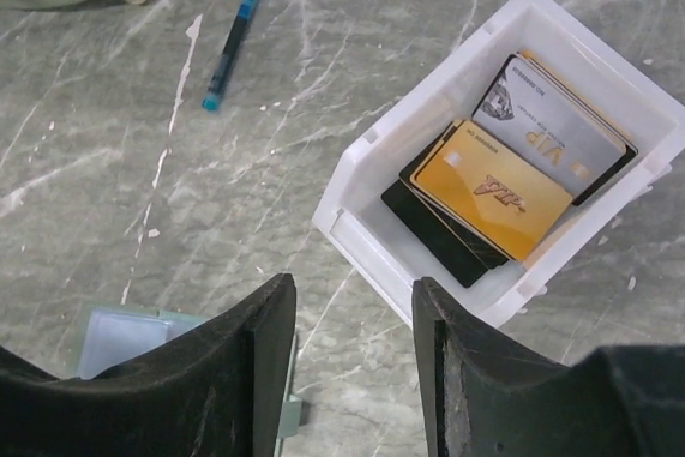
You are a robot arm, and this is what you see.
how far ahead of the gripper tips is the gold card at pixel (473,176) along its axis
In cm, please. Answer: 13.8 centimetres from the fingertips.
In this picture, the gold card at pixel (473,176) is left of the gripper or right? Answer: Right.
